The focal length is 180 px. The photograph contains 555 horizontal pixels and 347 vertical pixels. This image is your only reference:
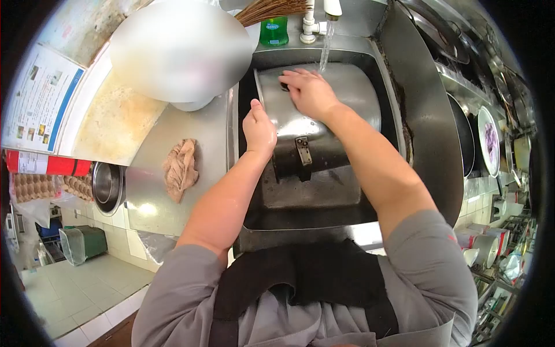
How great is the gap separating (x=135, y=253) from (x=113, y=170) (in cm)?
140.4

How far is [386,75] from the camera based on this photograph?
387mm

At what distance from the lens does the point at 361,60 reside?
0.422m

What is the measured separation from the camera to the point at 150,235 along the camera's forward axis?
82.5 cm

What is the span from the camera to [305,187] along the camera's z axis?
0.715 metres

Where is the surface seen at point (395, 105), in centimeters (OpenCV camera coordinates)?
(35.4, -20.5, 38.5)

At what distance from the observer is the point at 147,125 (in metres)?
0.433

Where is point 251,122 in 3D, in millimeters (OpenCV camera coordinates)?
(-40, -109, 341)

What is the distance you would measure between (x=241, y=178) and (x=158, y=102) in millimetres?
365

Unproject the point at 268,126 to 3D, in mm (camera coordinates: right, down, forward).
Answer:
(-6, -101, 338)

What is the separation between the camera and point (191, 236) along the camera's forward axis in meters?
0.270

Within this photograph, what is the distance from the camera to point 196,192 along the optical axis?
43.3 cm

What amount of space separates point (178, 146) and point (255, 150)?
23.0 cm

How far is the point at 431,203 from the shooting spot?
0.184 m

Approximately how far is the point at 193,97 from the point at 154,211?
1.103 ft

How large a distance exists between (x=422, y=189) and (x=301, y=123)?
282mm

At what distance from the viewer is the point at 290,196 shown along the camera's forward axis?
72.0 centimetres

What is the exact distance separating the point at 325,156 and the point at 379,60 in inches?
14.83
